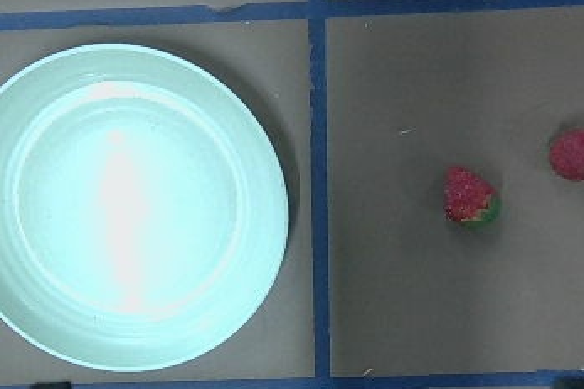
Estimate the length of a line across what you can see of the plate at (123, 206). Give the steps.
Real size ≈ 19.6 cm
Edges: (120, 44), (120, 371)
Size in pixels = 371 − 44 = 327 px
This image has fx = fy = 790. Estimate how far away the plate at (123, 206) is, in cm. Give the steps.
Distance = focal length × real size / size in pixels = 790 × 19.6 / 327 = 47.4 cm
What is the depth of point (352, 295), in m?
0.496
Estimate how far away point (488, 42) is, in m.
0.455
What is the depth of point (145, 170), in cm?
47.1
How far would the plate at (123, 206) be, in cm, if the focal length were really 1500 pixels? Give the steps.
Distance = focal length × real size / size in pixels = 1500 × 19.6 / 327 = 89.9 cm
